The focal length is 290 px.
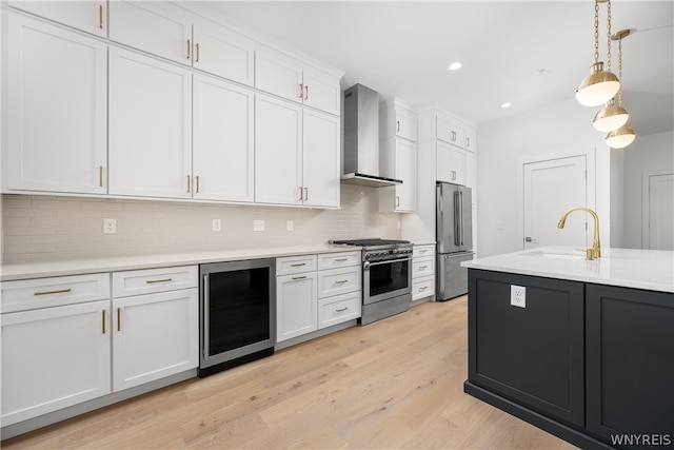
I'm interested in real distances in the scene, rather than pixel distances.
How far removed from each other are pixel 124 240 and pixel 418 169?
12.3ft

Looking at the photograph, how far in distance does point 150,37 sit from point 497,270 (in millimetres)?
2902

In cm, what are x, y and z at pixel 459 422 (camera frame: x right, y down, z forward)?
(72, 116, 169)

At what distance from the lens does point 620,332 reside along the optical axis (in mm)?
1381

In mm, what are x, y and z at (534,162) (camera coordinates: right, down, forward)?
(3067, -965, 4449)

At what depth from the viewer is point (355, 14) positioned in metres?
2.39

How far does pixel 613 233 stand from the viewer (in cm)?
469

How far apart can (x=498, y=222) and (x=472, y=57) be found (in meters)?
2.84

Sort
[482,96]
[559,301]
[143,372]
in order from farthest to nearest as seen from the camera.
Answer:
[482,96] → [143,372] → [559,301]

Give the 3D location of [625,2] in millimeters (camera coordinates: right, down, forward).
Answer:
(2260, -1744, 2248)

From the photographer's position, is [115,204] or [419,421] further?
[115,204]

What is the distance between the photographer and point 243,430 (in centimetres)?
162

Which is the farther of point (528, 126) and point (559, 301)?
point (528, 126)

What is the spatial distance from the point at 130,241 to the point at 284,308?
4.46ft

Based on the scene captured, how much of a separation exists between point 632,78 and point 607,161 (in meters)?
1.00

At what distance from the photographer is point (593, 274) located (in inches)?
57.9

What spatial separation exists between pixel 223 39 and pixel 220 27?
0.08 m

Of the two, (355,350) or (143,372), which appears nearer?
(143,372)

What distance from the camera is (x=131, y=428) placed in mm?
1634

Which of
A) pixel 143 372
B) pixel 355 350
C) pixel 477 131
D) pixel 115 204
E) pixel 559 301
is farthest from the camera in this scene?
pixel 477 131

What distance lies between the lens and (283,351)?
262 centimetres

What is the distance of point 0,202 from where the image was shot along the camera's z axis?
71.9 inches

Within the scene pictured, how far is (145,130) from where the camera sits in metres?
2.10
